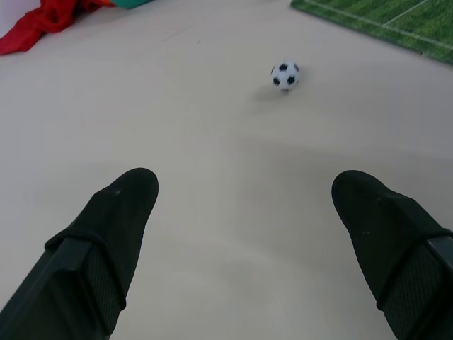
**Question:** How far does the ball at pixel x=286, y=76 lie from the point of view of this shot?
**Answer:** In camera coordinates, the ball at pixel x=286, y=76 has a depth of 23.1cm.

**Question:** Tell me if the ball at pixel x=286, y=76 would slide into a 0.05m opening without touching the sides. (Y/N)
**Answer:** Y

